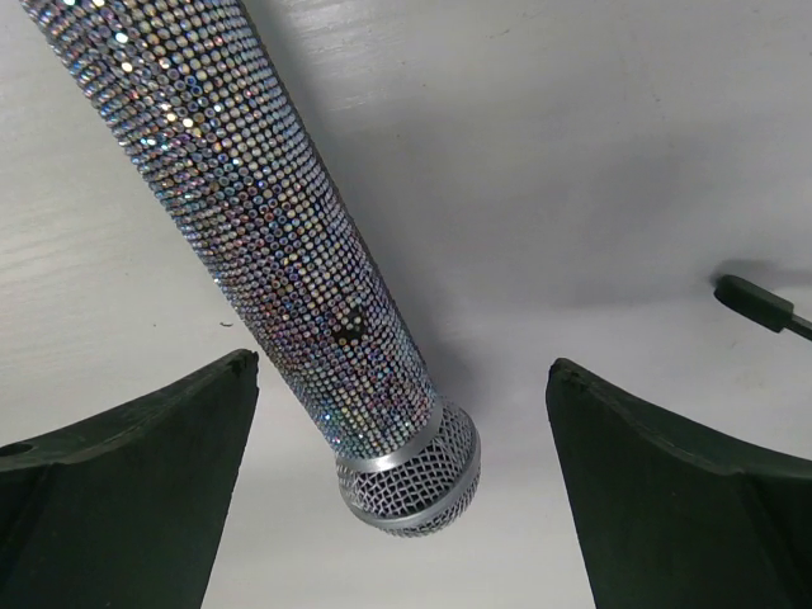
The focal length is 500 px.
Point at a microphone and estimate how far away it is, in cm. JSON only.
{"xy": [179, 76], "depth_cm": 10.6}
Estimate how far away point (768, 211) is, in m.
0.154
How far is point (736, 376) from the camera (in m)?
0.191
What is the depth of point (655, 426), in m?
0.089
